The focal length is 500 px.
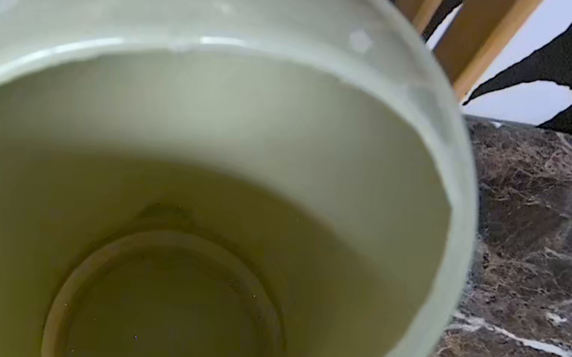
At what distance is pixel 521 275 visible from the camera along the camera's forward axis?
0.386 meters

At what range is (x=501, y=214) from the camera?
40.6 centimetres

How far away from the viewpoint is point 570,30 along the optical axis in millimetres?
396

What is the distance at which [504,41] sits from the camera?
0.145 meters

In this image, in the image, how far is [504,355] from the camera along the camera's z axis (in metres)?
0.354
